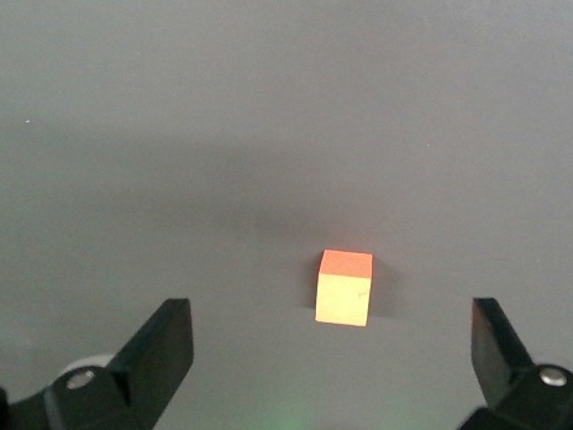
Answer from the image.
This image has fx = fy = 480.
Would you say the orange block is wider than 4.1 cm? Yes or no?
yes
